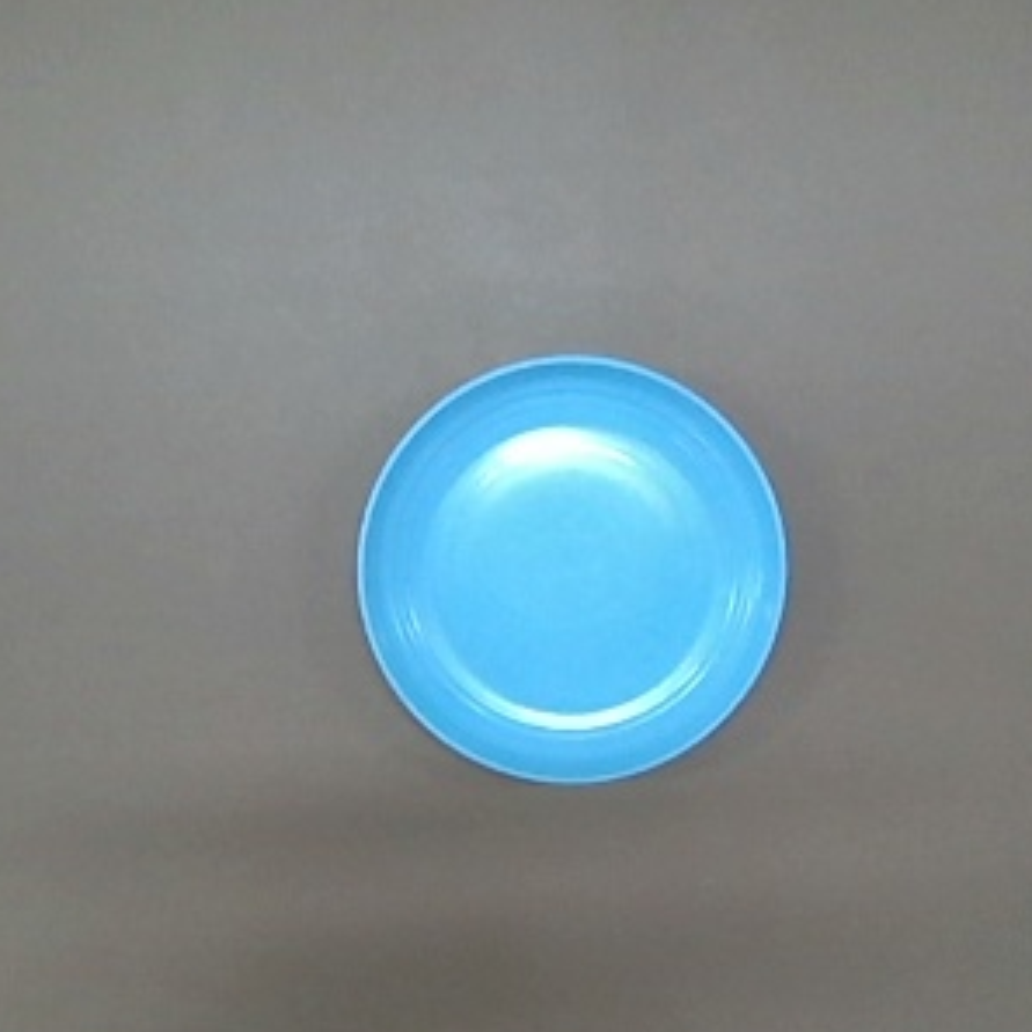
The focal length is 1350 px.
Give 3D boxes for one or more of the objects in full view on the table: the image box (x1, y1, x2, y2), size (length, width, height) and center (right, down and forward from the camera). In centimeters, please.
- blue plate: [358, 354, 785, 785]; [19.4, 19.3, 1.9]; [2.7, 2.6, 63.9] cm

